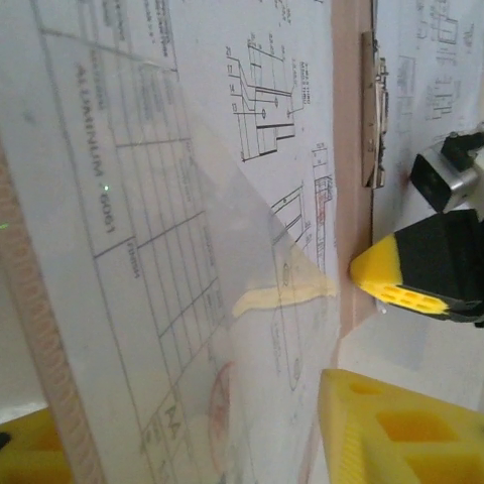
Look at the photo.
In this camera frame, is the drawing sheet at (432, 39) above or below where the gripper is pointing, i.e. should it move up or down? up
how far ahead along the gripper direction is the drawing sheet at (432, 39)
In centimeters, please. 28.0
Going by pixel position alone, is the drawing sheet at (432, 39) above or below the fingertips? above
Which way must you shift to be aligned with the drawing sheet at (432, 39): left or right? right
